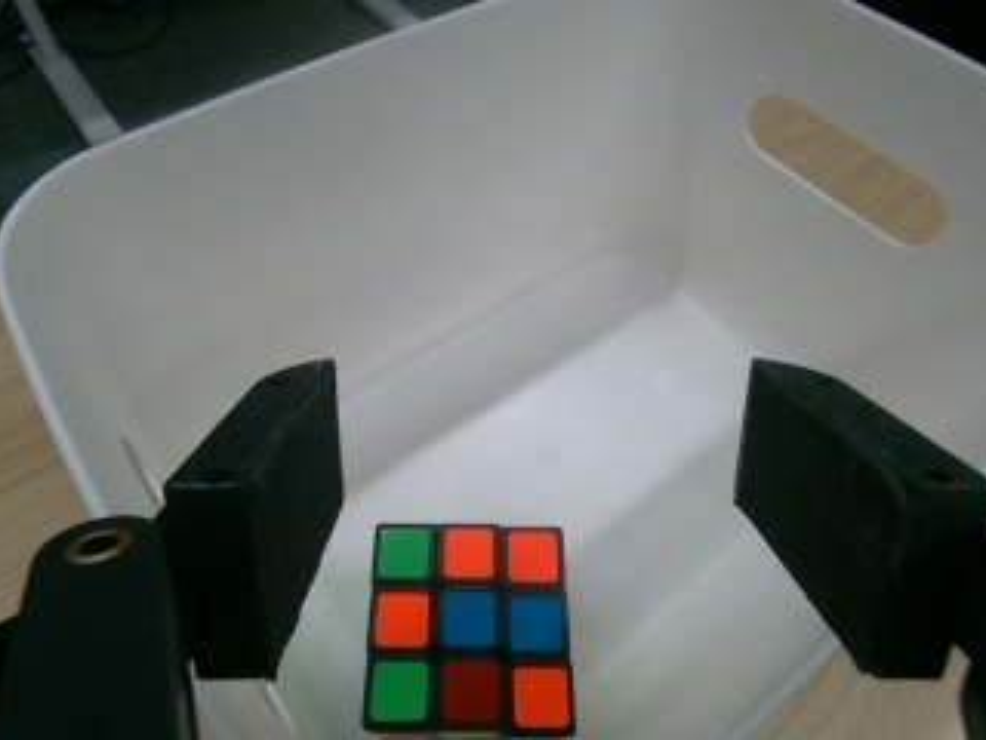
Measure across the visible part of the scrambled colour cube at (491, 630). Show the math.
True size ≈ 5.5 cm
Edges: (371, 630), (568, 630)
Apparent size = 568 - 371 = 197 px
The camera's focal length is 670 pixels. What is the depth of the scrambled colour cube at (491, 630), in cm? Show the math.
Depth = focal length · true size / apparent size = 670 · 5.5 / 197 = 18.7 cm
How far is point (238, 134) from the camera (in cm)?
19.2
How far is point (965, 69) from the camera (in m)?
0.200
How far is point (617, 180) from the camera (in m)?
0.311
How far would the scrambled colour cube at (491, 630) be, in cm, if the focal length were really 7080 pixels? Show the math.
Depth = focal length · true size / apparent size = 7080 · 5.5 / 197 = 197.7 cm
